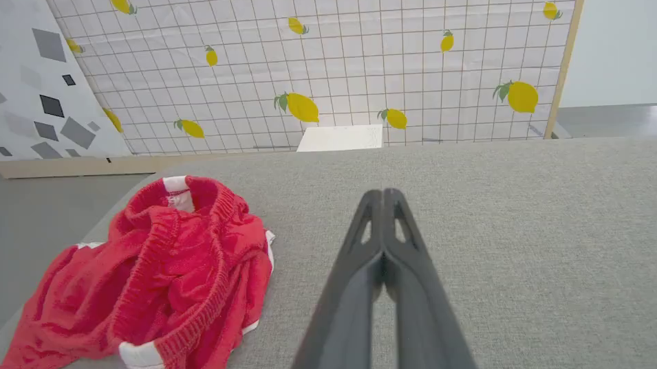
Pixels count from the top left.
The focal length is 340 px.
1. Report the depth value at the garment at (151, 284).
9.4 inches
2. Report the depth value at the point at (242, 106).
38.4 inches
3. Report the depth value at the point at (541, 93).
31.8 inches
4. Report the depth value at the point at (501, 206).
11.9 inches
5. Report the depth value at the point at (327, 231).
12.5 inches
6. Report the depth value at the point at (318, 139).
36.6 inches
